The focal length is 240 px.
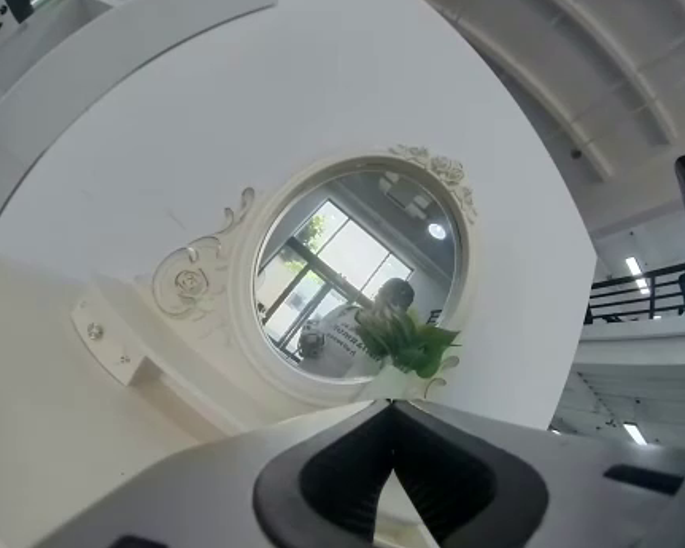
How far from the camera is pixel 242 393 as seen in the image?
1.451ft

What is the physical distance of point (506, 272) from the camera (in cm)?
59.7

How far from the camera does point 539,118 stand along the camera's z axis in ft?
9.92

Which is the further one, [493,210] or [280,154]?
[493,210]

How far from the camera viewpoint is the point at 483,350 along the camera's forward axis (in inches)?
21.13

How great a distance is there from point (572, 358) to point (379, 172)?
952 millimetres

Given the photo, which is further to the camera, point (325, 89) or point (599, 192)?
point (599, 192)

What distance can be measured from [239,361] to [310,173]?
0.43m

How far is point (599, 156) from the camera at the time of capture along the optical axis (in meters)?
2.55

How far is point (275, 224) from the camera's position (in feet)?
1.74

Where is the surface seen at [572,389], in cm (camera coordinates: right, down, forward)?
(336.6, 176.5, 232.4)

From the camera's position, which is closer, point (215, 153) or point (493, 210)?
point (215, 153)

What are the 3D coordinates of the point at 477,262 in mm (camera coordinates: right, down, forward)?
(352, -32, 564)

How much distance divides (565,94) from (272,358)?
545.2cm

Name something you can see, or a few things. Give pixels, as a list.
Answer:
- oval mirror [353,275]

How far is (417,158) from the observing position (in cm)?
58.6

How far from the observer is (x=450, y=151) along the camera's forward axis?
64.6cm

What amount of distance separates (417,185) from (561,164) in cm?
501.1
